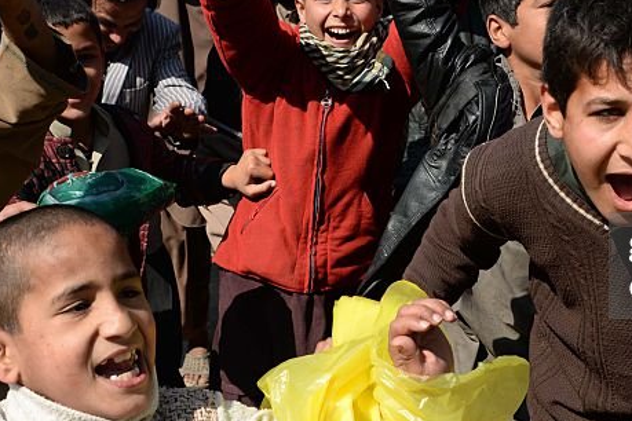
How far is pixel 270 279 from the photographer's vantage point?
323 centimetres

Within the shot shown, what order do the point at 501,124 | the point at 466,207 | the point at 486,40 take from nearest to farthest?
the point at 466,207 → the point at 501,124 → the point at 486,40

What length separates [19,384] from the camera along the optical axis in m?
2.02

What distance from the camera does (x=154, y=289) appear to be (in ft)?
11.9

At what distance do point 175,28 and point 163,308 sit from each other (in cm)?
120

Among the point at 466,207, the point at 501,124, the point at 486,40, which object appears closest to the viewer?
the point at 466,207

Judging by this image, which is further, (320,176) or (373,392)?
(320,176)

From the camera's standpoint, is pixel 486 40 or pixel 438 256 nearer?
pixel 438 256

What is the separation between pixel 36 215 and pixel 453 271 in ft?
2.82

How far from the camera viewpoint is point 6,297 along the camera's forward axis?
78.8 inches

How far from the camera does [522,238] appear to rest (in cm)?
230

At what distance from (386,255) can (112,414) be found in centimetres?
113

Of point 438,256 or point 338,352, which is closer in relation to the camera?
point 338,352

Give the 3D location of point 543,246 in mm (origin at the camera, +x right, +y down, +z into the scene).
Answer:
(458, 76, 2260)

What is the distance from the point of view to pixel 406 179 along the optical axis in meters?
3.53

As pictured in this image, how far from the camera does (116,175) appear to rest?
2658 millimetres

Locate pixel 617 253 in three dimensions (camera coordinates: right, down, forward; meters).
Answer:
(0.58, 0.09, 2.14)

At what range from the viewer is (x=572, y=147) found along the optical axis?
207cm

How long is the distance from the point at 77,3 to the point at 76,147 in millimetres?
422

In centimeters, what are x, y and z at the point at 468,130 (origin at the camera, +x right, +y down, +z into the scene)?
(40, -21, 293)

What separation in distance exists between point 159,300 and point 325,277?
669 millimetres

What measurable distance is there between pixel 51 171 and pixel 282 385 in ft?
4.61

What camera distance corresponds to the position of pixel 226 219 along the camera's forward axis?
4.72m
